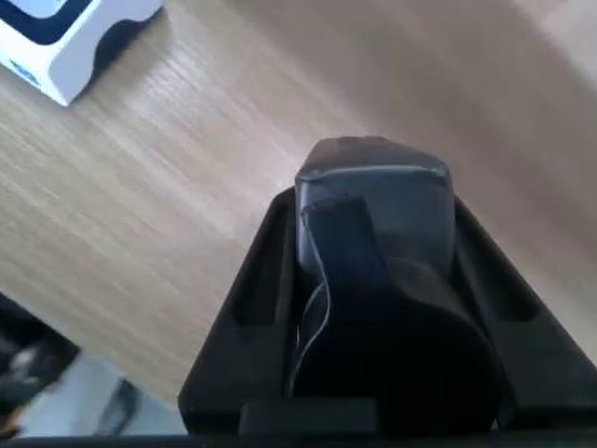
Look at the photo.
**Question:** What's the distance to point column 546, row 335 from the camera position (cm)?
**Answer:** 7.4 cm

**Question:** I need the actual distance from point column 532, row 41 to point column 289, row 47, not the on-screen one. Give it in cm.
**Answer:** 24.0 cm

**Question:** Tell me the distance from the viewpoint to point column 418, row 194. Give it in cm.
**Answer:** 9.2 cm

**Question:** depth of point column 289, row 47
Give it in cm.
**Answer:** 32.6 cm

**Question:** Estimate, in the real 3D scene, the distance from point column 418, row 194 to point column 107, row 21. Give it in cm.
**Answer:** 26.8 cm

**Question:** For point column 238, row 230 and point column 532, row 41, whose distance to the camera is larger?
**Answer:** point column 532, row 41

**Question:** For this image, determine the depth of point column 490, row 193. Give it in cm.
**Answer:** 34.9 cm

